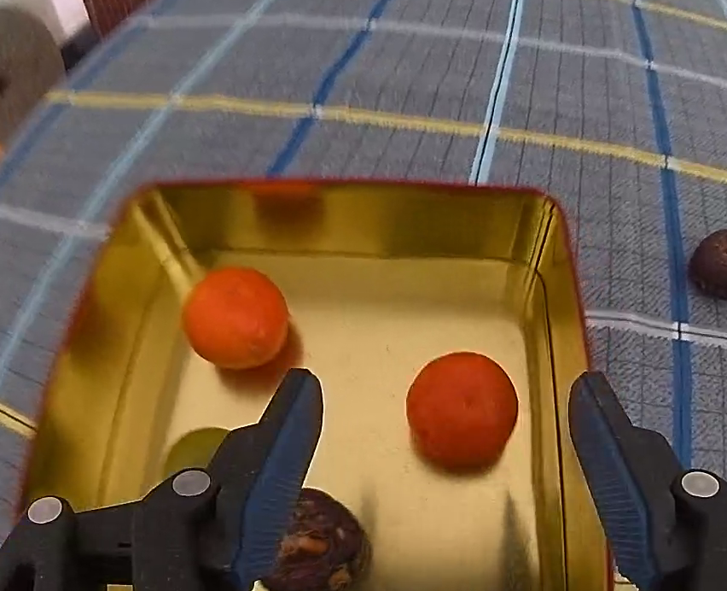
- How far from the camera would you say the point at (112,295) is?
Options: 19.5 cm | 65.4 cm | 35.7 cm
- 19.5 cm
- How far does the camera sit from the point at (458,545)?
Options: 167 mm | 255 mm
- 167 mm
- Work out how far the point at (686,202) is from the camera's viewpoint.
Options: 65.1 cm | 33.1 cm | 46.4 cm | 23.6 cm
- 23.6 cm
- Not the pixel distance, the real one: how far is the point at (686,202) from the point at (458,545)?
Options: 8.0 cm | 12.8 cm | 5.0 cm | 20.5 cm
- 20.5 cm
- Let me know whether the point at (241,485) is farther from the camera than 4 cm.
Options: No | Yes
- Yes
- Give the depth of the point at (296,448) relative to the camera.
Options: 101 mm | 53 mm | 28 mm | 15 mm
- 101 mm
